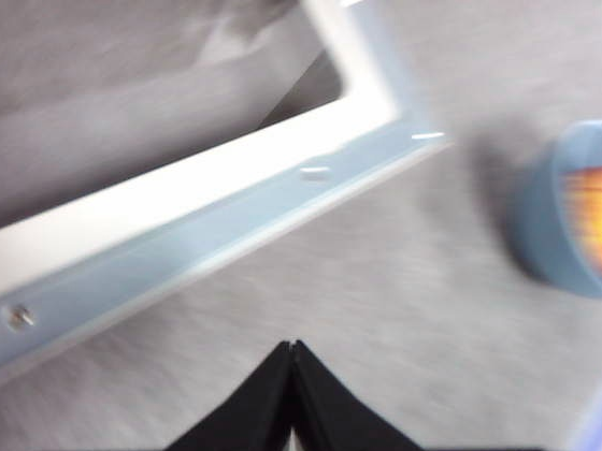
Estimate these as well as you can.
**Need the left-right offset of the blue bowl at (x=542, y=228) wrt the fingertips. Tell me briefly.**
Just about 15.8 centimetres right.

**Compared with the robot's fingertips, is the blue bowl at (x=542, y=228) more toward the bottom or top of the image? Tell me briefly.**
The blue bowl at (x=542, y=228) is nearer the top of the image than the robot's fingertips.

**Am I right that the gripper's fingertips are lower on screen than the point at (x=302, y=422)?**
No.

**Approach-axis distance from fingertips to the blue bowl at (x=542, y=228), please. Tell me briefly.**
It's 19.3 centimetres.

